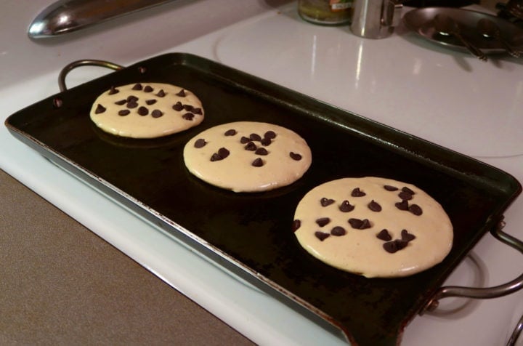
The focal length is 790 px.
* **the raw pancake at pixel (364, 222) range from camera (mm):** 750
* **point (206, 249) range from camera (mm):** 720
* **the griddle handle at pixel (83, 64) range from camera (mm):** 911
